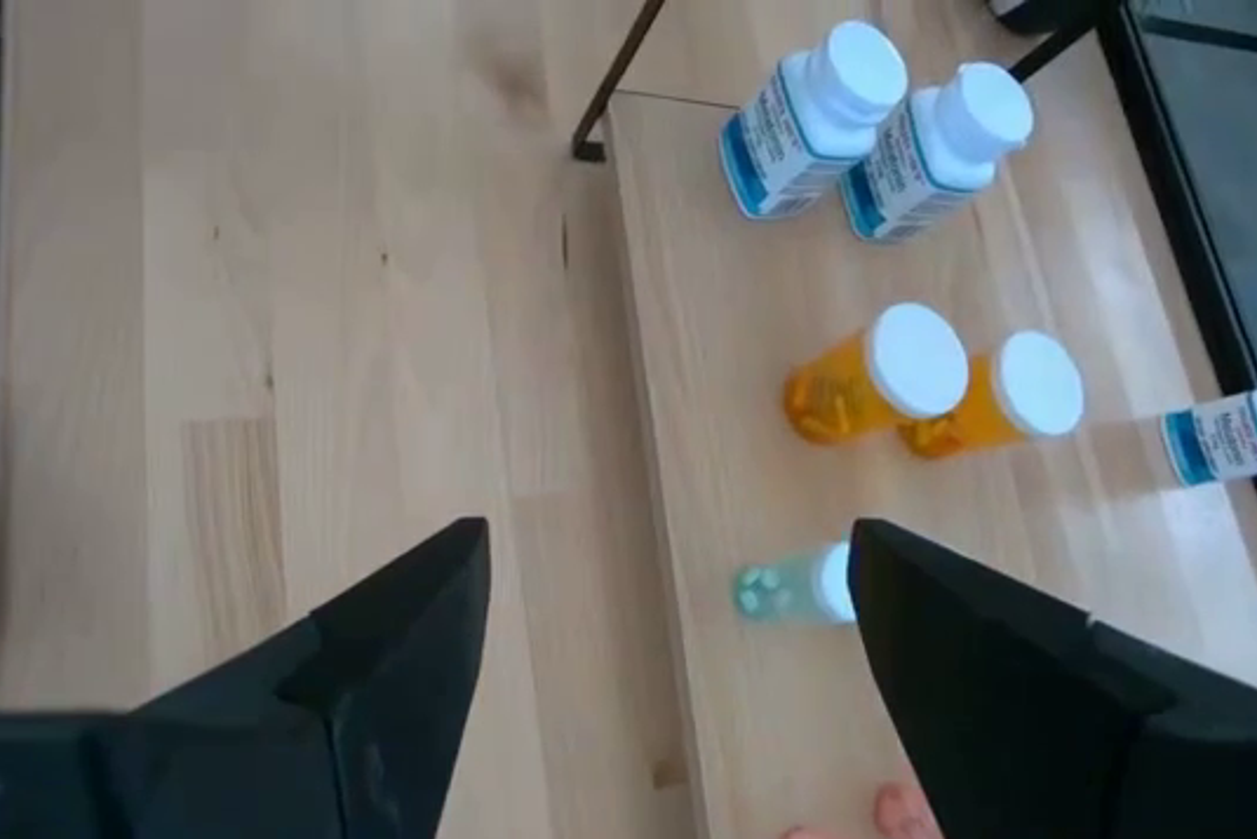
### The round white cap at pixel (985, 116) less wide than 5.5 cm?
yes

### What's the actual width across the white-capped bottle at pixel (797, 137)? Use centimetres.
Around 5.1 cm, I'd say.

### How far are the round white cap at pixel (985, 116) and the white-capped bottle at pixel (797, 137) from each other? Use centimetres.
It's about 8.0 cm.

